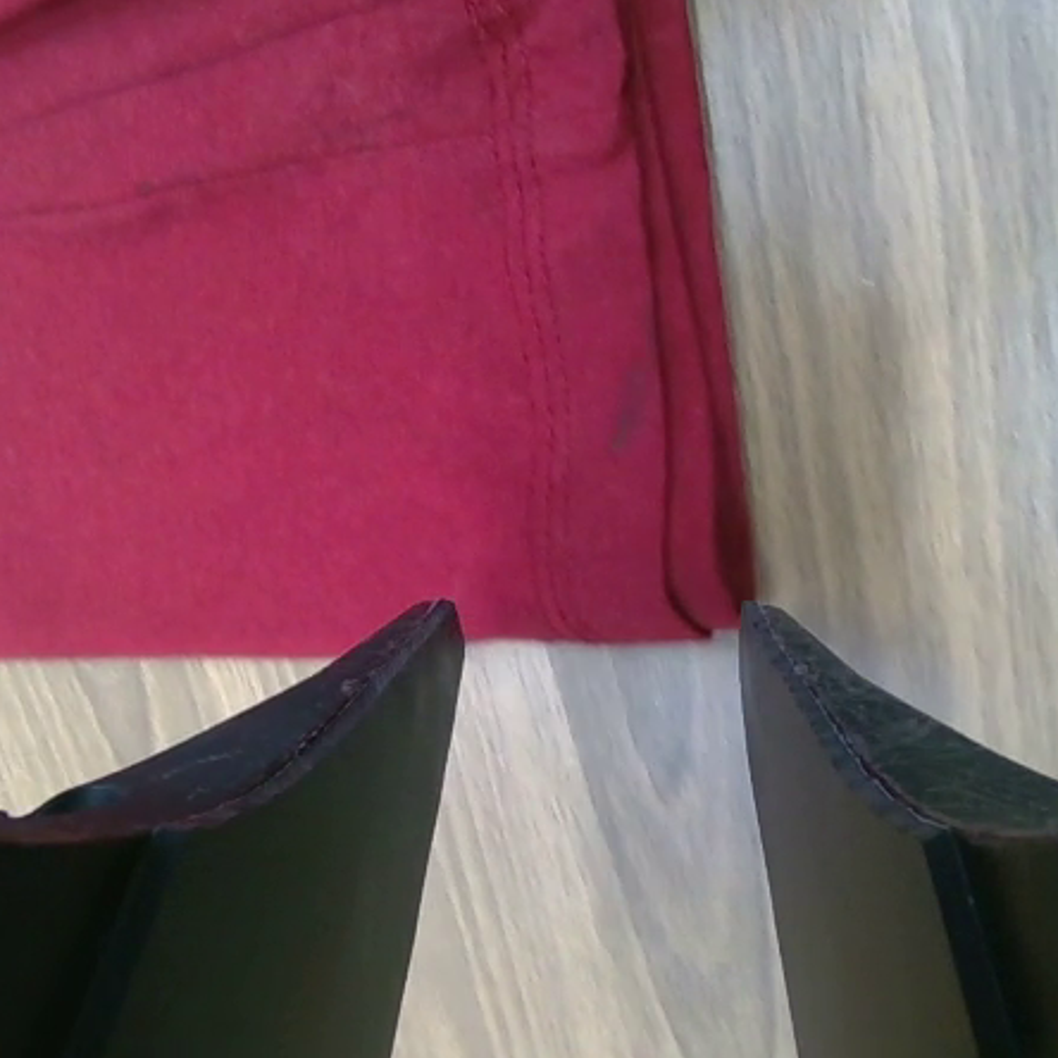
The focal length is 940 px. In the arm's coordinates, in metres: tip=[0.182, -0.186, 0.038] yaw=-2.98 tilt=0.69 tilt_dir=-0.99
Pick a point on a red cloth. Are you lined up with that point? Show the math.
Red cloth: pixel (296, 308)
Spot straight below the gripper: (644, 573)
Gap right in the picture: about -0.069 m
Gap up in the picture: about 0.047 m
Picture right, in the arm's axes = (cos(yaw), sin(yaw)) = (cos(-2.98), sin(-2.98)) = (-0.987, -0.161)
Picture up, in the arm's axes = (-sin(yaw), cos(yaw)) = (0.161, -0.987)
Move = gap right * picture right + gap up * picture up = -0.069 * (-0.987, -0.161) + 0.047 * (0.161, -0.987) = (0.076, -0.035) m
Goal = tip + move = (0.182, -0.186) + (0.076, -0.035) = (0.258, -0.221) m
Length of the move = sqrt(0.076^2 + (-0.035)^2) = 0.084 m
Lined up (within 0.02 m)? 0.084 >= 0.02, so no
